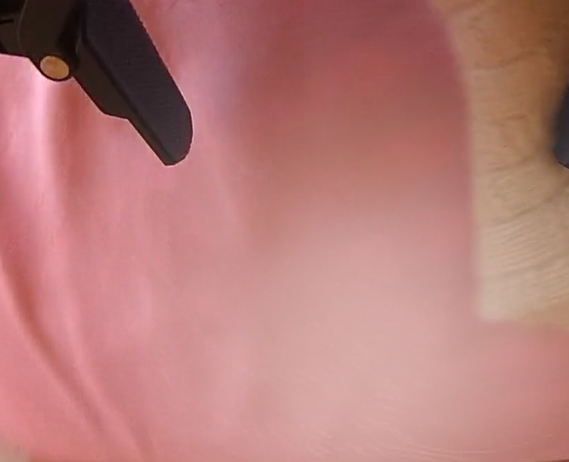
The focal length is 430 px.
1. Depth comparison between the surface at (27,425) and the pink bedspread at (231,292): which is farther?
the surface at (27,425)
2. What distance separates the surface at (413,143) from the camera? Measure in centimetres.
10.5 centimetres
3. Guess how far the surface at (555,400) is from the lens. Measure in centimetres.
13.6 centimetres
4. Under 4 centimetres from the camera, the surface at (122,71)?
no
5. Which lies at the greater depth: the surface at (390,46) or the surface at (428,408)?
the surface at (428,408)
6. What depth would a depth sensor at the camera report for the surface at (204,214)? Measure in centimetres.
14.0 centimetres
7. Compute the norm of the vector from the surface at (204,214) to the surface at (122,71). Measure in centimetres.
6.5 centimetres
